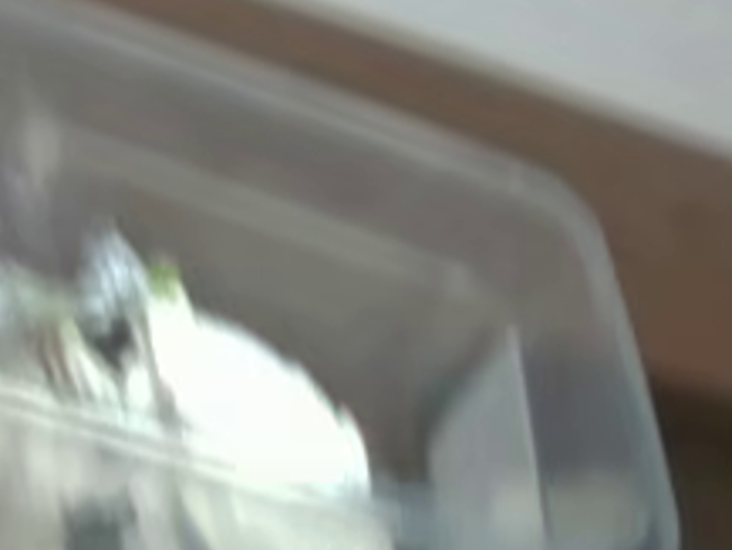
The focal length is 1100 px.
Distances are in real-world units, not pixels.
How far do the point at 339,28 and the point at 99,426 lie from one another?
434 millimetres

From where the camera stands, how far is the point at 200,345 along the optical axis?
0.28 metres

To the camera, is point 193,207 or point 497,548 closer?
point 497,548

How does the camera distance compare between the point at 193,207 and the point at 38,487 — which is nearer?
the point at 38,487

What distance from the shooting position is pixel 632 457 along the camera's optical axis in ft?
0.70

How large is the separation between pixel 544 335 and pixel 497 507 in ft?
0.14

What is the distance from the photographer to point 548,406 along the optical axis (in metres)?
0.25

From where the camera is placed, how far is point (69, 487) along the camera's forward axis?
186 millimetres

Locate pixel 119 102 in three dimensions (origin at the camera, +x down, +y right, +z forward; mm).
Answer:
(-43, -63, 278)

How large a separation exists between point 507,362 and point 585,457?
54 millimetres

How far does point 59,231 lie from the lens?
29.8 centimetres

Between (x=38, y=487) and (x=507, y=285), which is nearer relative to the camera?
(x=38, y=487)

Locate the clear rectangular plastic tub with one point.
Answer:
[325,234]

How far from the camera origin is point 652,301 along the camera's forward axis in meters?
0.47

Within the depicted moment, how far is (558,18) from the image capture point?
608 mm

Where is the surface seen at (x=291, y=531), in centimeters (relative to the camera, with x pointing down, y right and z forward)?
(4.5, -1.3, 19.2)

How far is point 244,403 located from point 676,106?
1.424 ft

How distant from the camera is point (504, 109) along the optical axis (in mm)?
578
